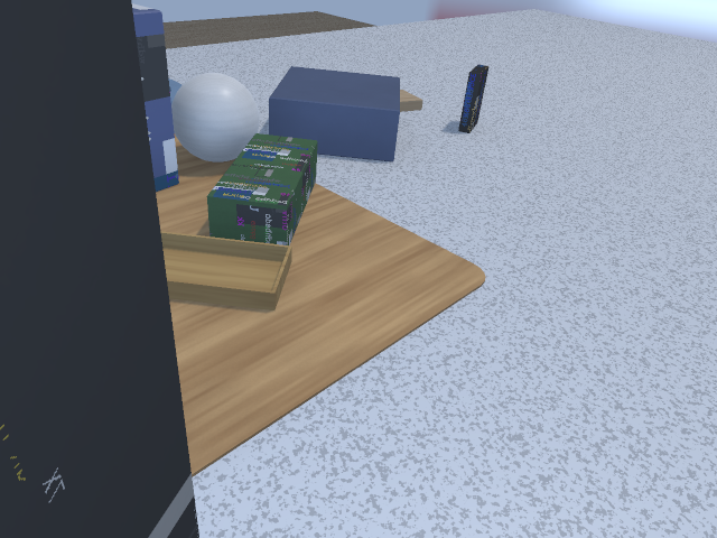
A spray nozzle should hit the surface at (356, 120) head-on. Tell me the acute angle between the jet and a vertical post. ~90°
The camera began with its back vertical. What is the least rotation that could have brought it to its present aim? ~33°
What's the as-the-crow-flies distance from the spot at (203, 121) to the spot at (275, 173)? ~7 cm
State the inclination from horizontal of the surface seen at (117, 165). ~90°
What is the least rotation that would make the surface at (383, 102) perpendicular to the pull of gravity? ~0°
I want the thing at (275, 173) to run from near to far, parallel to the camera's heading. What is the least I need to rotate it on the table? ~3°
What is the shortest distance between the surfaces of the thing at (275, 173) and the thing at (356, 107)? ~5 cm
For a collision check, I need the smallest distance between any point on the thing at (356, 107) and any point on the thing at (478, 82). ~6 cm
